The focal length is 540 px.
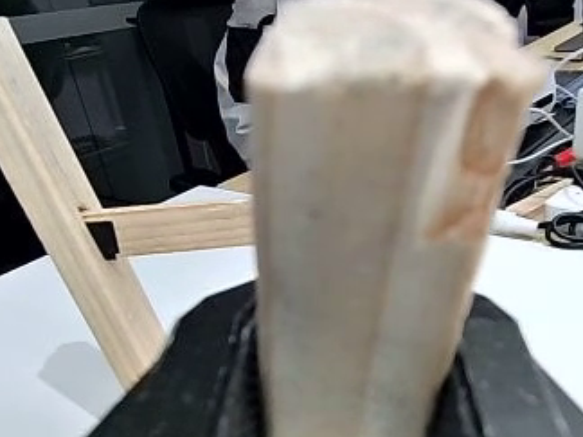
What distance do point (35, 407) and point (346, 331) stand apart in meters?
0.333

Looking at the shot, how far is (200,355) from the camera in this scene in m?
0.067

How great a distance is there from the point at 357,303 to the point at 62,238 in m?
0.197

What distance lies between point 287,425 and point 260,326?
1.6cm

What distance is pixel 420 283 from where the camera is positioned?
0.059m

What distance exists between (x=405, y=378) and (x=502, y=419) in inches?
0.51

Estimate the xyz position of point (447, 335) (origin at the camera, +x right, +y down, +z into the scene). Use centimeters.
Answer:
(1.8, 1.4, 6.2)

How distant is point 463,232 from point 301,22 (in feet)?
0.093

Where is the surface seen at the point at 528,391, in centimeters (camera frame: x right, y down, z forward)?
(2.7, 2.0, 5.9)

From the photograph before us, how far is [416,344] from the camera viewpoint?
62 millimetres

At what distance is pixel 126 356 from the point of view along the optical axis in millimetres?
254

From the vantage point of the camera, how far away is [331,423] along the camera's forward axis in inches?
2.75

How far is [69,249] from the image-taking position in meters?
0.232

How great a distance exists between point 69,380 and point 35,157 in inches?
7.32

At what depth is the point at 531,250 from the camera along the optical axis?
1.311ft

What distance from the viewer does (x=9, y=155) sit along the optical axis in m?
0.223

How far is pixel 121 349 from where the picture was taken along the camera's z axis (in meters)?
0.253

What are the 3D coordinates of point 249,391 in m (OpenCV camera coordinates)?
(-0.005, 0.022, 0.068)
